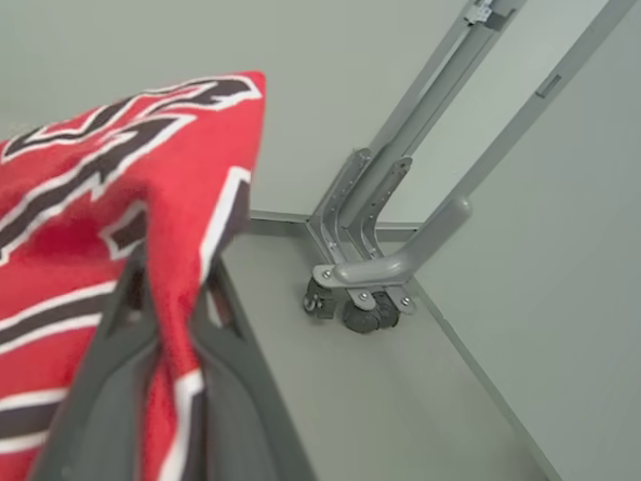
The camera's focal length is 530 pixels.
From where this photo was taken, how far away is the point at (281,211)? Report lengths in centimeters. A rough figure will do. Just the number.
101
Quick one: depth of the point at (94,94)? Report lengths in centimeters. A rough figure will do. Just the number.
67
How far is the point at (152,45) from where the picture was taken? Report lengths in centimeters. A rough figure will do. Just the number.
66
